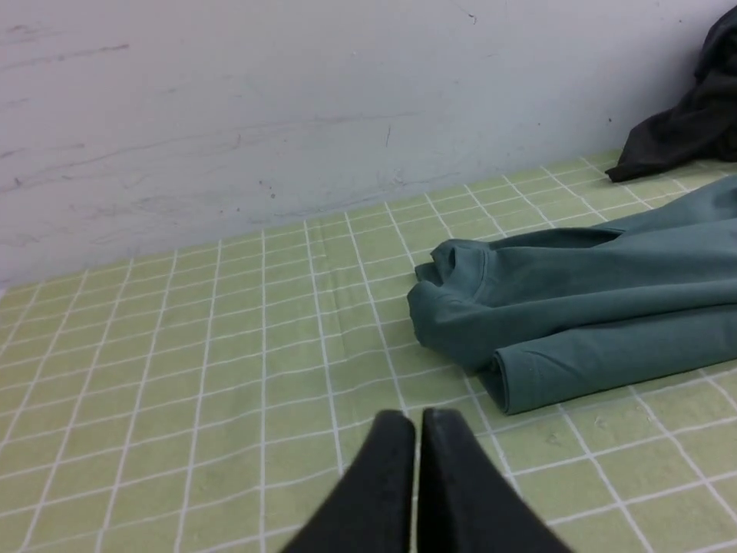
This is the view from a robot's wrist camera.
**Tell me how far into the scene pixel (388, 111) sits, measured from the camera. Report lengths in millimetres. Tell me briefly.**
762 millimeters, roughly.

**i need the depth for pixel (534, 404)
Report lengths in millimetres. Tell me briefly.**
430 millimeters, roughly.

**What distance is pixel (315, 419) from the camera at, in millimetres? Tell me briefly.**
Around 475 millimeters.

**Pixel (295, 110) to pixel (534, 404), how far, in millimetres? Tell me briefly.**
Somewhere around 447 millimeters.

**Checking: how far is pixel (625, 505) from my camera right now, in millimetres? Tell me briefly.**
Its depth is about 362 millimeters.

